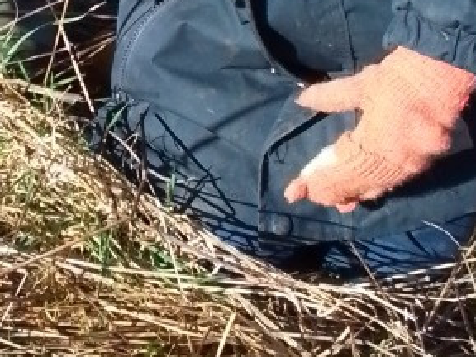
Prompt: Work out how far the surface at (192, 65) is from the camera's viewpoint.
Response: 1.319 meters

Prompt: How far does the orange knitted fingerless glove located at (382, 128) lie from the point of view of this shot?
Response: 1.144 meters

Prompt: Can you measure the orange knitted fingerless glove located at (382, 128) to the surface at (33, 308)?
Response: 0.271 meters

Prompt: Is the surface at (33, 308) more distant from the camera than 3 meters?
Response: no

